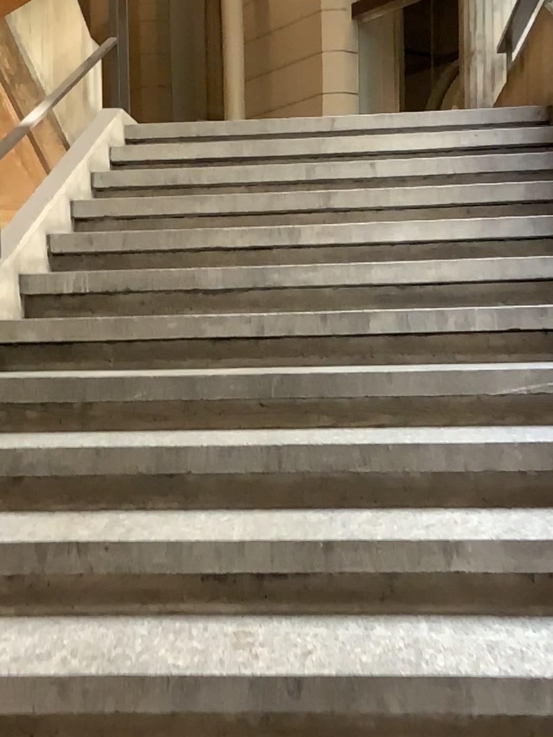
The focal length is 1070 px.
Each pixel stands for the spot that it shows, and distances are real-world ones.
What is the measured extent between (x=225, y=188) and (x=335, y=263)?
82 cm

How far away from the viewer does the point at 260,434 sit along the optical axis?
2.60 m

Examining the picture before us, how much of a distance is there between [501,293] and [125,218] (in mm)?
1430

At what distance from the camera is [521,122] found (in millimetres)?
4598

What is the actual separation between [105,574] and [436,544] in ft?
2.17

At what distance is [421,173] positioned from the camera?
13.6 feet

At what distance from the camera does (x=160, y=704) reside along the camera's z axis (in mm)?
1768

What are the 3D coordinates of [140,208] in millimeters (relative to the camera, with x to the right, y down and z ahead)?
(-506, -595, 3978)

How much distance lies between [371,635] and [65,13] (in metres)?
3.71

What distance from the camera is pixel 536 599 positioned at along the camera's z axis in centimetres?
207

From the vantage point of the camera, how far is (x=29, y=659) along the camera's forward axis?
72.0 inches

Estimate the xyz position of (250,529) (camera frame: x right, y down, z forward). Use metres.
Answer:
(-0.05, 0.33, 2.20)

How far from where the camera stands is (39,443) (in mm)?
2586

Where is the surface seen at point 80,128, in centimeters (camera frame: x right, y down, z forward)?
(-84, -103, 458)

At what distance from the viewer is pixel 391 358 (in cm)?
287

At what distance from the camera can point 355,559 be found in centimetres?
209
